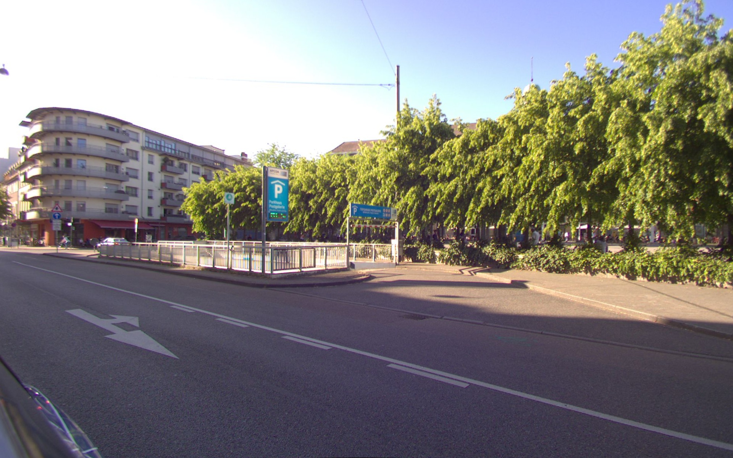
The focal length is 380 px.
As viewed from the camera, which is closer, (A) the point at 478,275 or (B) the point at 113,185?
(A) the point at 478,275

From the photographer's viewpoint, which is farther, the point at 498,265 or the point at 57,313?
the point at 498,265

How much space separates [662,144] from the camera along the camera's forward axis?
10288 mm

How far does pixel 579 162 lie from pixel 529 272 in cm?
434

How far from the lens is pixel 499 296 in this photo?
32.8ft

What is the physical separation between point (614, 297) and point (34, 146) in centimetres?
7457

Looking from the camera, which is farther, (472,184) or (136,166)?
(136,166)

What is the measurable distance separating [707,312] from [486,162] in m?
10.0

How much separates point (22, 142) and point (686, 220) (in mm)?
77817

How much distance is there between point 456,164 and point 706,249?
9025mm

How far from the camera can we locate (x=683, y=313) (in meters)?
7.35

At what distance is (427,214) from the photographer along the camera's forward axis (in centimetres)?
1885

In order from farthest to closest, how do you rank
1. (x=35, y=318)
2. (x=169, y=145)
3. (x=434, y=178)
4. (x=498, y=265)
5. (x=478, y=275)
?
(x=169, y=145)
(x=434, y=178)
(x=498, y=265)
(x=478, y=275)
(x=35, y=318)

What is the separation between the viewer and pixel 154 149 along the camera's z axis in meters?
63.0

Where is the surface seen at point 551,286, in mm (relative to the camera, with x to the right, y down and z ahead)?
(5472, 1634, 10950)

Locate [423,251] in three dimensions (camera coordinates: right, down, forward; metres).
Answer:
(3.32, 1.23, 20.14)

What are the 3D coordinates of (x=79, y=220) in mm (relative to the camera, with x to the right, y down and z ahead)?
(-38034, -964, 51480)

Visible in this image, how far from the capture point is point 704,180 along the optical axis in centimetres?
1013

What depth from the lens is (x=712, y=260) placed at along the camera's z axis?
35.2ft

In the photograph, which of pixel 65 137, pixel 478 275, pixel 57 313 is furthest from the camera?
pixel 65 137

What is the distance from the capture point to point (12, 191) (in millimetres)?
70824

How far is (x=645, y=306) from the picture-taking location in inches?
316

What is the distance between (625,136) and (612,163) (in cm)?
123
